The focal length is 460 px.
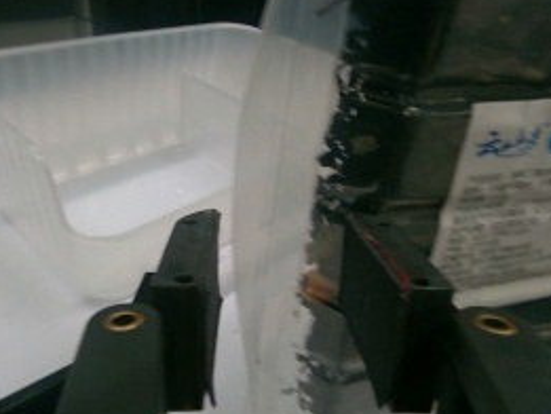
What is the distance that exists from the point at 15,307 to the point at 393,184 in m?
0.206

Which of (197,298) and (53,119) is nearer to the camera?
(197,298)

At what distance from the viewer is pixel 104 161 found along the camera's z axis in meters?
0.338

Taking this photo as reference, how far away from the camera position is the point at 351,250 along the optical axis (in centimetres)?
9.7

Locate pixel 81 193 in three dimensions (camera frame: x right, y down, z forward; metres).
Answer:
(-0.135, -0.010, 0.309)

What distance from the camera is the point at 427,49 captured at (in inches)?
4.12

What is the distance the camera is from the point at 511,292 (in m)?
0.143

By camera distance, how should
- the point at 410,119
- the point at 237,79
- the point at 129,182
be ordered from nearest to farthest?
1. the point at 410,119
2. the point at 129,182
3. the point at 237,79

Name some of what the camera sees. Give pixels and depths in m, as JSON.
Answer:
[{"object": "tub", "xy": [96, 129], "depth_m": 0.325}]

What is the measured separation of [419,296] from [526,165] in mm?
76

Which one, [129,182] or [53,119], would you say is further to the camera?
[129,182]

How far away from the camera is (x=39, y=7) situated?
1509 mm

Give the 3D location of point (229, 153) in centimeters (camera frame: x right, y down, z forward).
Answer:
(-3.7, -4.2, 35.8)

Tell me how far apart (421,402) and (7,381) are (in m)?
0.187

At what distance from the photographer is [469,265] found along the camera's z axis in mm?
127

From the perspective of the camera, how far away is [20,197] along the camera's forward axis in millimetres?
230

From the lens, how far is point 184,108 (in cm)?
37.1

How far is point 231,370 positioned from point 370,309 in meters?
0.148
